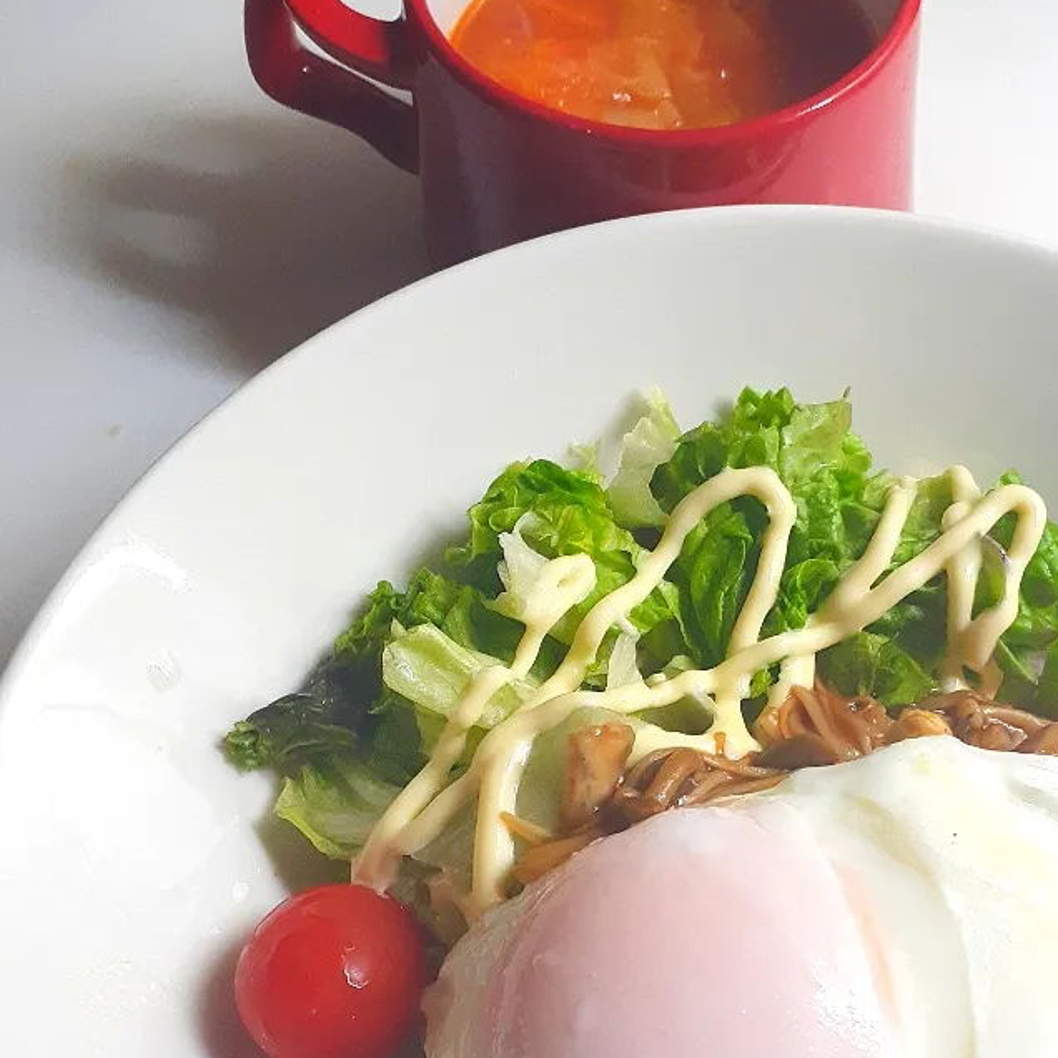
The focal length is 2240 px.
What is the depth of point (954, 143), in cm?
42.1
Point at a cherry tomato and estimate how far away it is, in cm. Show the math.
Pixel: (331, 980)
Endpoints: (268, 1053), (400, 904)
Apparent span = √((400 - 268)² + (1053 - 904)²) = 199 px
Real span ≈ 2.8 cm
Depth = focal length · real span / apparent span = 2240 · 2.8 / 199 = 31.5 cm
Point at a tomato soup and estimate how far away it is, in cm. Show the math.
Pixel: (666, 29)
Endpoints: (456, 24), (874, 32)
Apparent span = √((874 - 456)² + (32 - 24)²) = 418 px
Real span ≈ 6.6 cm
Depth = focal length · real span / apparent span = 2240 · 6.6 / 418 = 35.4 cm
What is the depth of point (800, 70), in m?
0.35
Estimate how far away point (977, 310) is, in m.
0.34
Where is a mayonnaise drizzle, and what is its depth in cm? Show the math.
Pixel: (714, 682)
Endpoints: (358, 860), (1037, 499)
Apparent span = √((1037 - 358)² + (860 - 499)²) = 769 px
Real span ≈ 11.6 cm
Depth = focal length · real span / apparent span = 2240 · 11.6 / 769 = 33.8 cm
